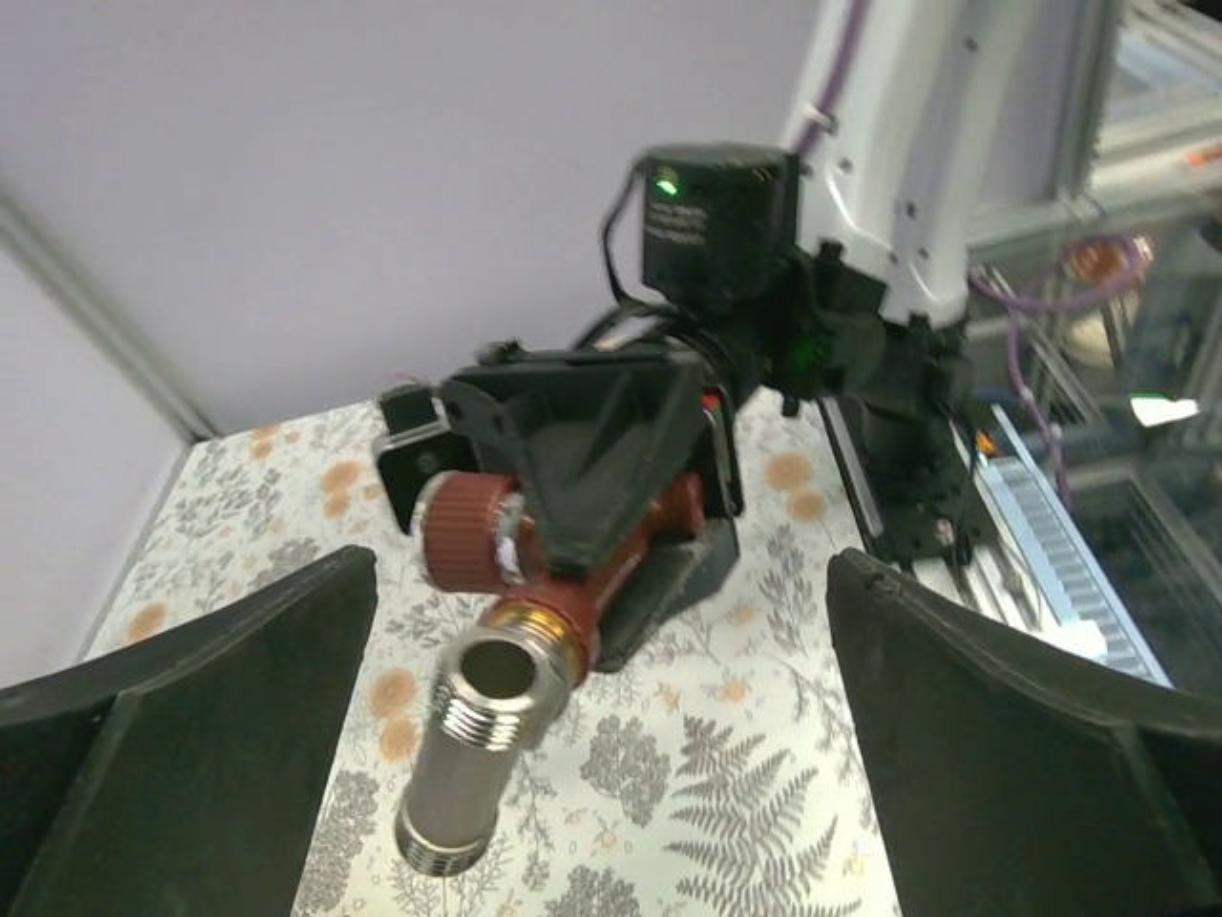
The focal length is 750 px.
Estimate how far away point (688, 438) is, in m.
0.214
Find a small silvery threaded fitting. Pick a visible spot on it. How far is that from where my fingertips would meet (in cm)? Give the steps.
Where the fingertips would meet: at (596, 561), depth: about 14.9 cm
Small silvery threaded fitting: at (499, 686), depth: about 14.0 cm
Ahead = object depth - fingertip depth = 14.0 - 14.9 = -0.9 cm
Right of the fingertips: about -1.8 cm
Down from the fingertips: about 2.3 cm
Straight-line distance = sqrt(ahead^2 + right^2 + down^2) = sqrt((-0.9)^2 + (-1.8)^2 + 2.3^2) = 3.1 cm
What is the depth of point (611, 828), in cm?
45.2
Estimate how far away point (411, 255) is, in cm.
77.9
